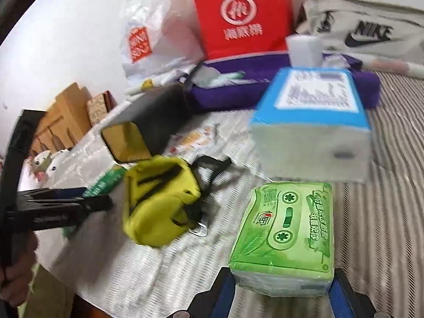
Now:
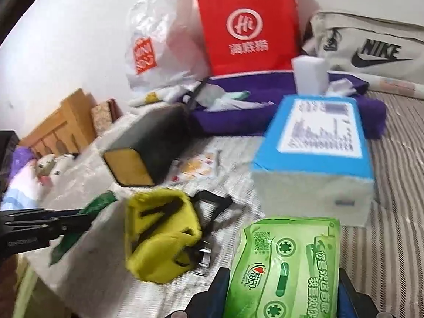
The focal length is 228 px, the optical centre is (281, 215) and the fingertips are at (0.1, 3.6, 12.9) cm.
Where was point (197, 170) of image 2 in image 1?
[196, 141]
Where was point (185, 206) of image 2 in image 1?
[183, 172]
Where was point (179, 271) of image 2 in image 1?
[177, 231]
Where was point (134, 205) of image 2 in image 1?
[132, 175]
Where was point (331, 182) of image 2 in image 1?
[329, 133]
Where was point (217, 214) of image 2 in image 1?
[215, 176]
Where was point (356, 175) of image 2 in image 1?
[354, 124]
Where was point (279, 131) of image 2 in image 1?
[276, 92]
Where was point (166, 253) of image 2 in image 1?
[164, 212]
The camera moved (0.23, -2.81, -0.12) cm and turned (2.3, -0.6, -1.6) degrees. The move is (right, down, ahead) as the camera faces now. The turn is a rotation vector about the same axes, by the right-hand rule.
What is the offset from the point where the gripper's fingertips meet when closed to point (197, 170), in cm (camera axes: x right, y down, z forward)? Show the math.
Same point in image 1: (196, 141)
Lens distortion: too large to triangulate
Depth by eye ≈ 25.9 cm
Right of the camera ≈ -10.1 cm
Down from the camera ≈ -5.4 cm
Offset = (right, down, depth) − fingertips = (-10.1, -5.4, 25.9) − (0.1, 3.6, 12.9) = (-10.2, -9.0, 13.0) cm
If I closed now, would that point be between the fingertips? no
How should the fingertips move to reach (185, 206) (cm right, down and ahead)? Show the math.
Same point in image 1: (183, 172)
Lens distortion: too large to triangulate
Depth by eye ≈ 20.9 cm
Right of the camera ≈ -9.5 cm
Down from the camera ≈ -0.8 cm
Offset = (right, down, depth) − fingertips = (-9.5, -0.8, 20.9) − (0.1, 3.6, 12.9) = (-9.6, -4.4, 8.0) cm
If I closed now, would that point be between the fingertips? no
